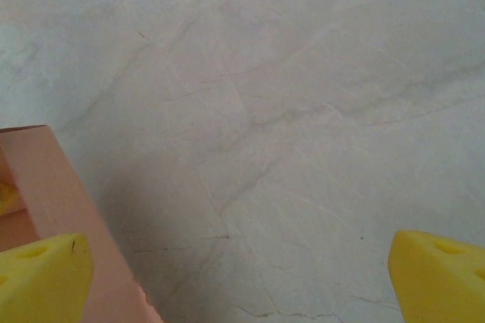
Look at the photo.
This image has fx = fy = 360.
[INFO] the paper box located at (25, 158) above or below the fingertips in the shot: above
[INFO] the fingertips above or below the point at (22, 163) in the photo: below
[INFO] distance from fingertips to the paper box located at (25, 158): 8 inches
